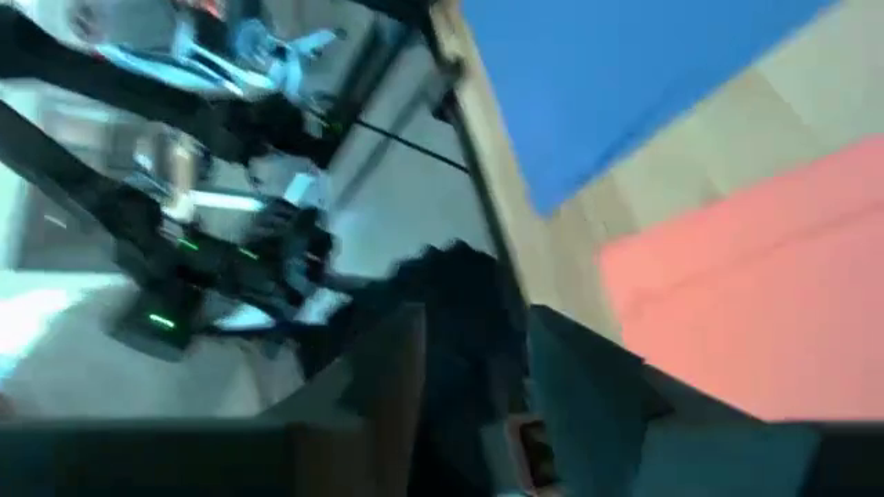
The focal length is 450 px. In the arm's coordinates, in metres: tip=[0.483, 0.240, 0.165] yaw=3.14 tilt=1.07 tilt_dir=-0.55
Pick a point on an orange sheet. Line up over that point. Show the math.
Orange sheet: at (747, 283)
Where the gripper would land: (776, 315)
Error right in the image ≈ -0.011 m
Error up in the image ≈ 0.015 m
Image right, in the arm's axes = (cos(yaw), sin(yaw)) = (cos(3.14), sin(3.14)) = (-1.000, 0.002)
Image up, in the arm's axes = (-sin(yaw), cos(yaw)) = (-0.002, -1.000)
Move = error right × image right + error up × image up = -0.011 × (-1.000, 0.002) + 0.015 × (-0.002, -1.000) = (0.011, -0.015) m
New position = tip + move = (0.483, 0.240) + (0.011, -0.015) = (0.494, 0.225) m
Length of the move = √(0.011² + (-0.015)²) = 0.019 m
Lined up before the move (within 0.02 m)? 0.019 < 0.02, so yes
